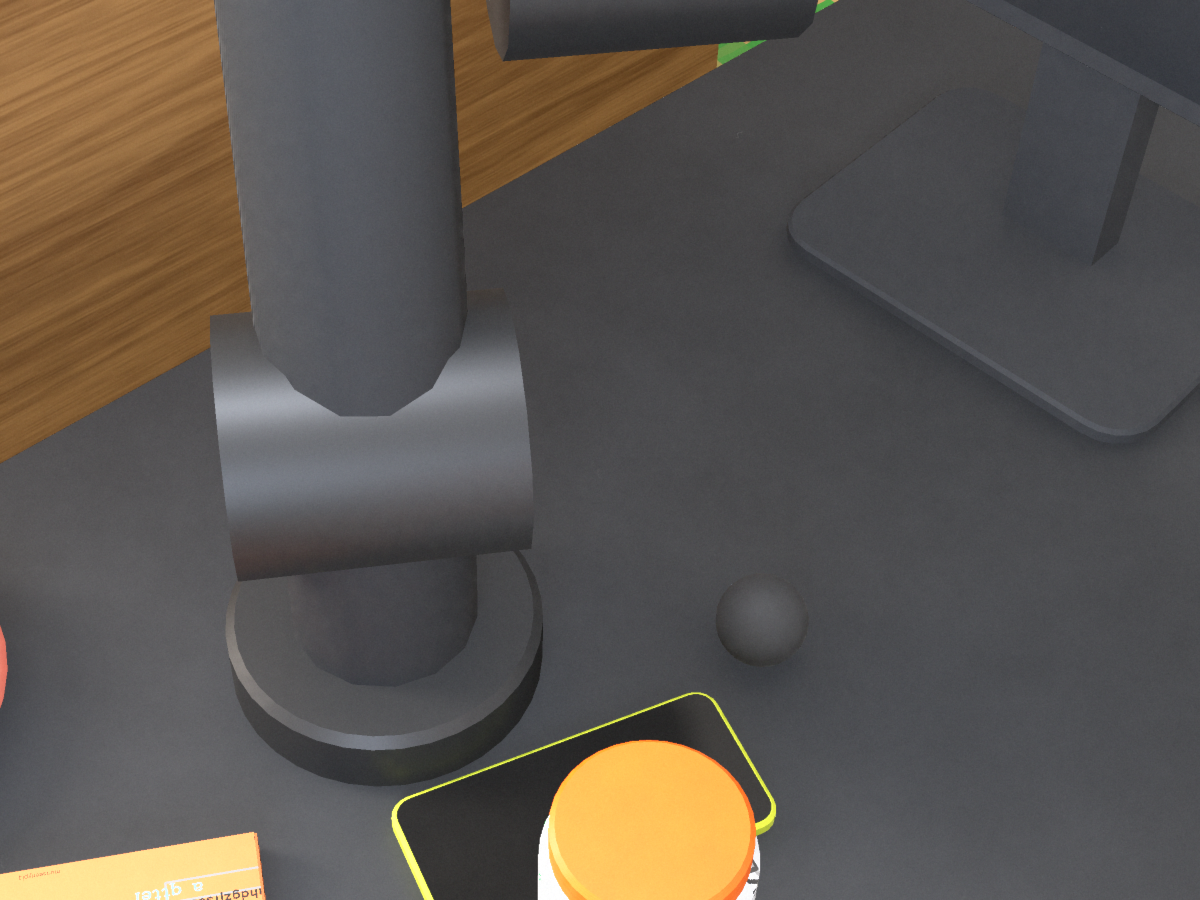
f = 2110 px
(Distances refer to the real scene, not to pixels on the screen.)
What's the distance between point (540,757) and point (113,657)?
roughly 191 mm
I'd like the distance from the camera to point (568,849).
roughly 695 mm
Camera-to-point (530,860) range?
roughly 837 mm
